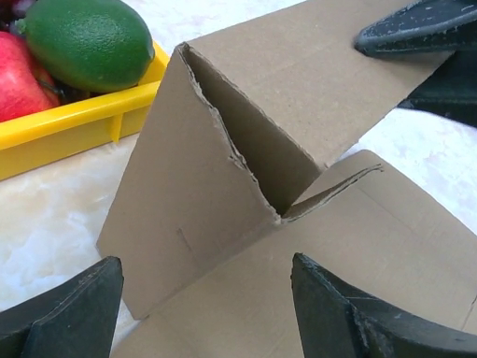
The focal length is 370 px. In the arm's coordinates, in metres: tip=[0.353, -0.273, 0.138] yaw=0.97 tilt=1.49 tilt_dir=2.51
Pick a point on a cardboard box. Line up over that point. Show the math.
Cardboard box: at (231, 186)
Spot straight below the gripper: (205, 264)
Error right in the image ~ -0.004 m
Error up in the image ~ 0.007 m
Image right, in the arm's axes = (cos(yaw), sin(yaw)) = (cos(0.97), sin(0.97)) = (0.565, 0.825)
Image up, in the arm's axes = (-sin(yaw), cos(yaw)) = (-0.825, 0.565)
Move = error right * image right + error up * image up = -0.004 * (0.565, 0.825) + 0.007 * (-0.825, 0.565) = (-0.008, 0.001) m
New position = tip + move = (0.353, -0.273) + (-0.008, 0.001) = (0.345, -0.272) m
Length of the move = sqrt((-0.008)**2 + 0.001**2) = 0.008 m
Already lined up (within 0.02 m)? 0.008 < 0.02, so yes
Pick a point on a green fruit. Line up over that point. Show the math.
Green fruit: at (89, 38)
Spot straight below the gripper: (205, 264)
Error right in the image ~ -0.074 m
Error up in the image ~ 0.152 m
Image right, in the arm's axes = (cos(yaw), sin(yaw)) = (cos(0.97), sin(0.97)) = (0.565, 0.825)
Image up, in the arm's axes = (-sin(yaw), cos(yaw)) = (-0.825, 0.565)
Move = error right * image right + error up * image up = -0.074 * (0.565, 0.825) + 0.152 * (-0.825, 0.565) = (-0.167, 0.025) m
New position = tip + move = (0.353, -0.273) + (-0.167, 0.025) = (0.186, -0.248) m
Length of the move = sqrt((-0.167)**2 + 0.025**2) = 0.169 m
Already lined up (within 0.02 m)? 0.169 >= 0.02, so no
